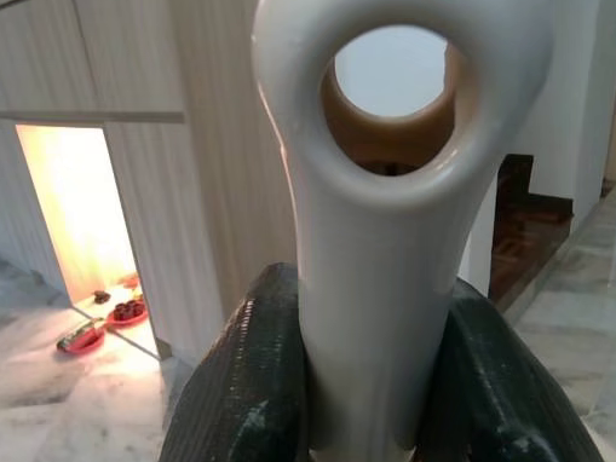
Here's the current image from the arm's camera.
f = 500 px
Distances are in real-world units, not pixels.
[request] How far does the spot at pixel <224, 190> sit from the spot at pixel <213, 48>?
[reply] 28.3 centimeters
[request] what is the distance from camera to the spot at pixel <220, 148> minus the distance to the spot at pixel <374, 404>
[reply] 97.2 centimeters
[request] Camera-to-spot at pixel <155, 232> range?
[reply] 121.2 centimeters
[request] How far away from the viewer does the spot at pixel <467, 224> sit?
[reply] 6.0 centimeters
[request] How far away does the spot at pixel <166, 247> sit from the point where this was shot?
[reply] 120.1 centimeters
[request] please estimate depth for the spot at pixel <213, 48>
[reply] 98.8 centimeters
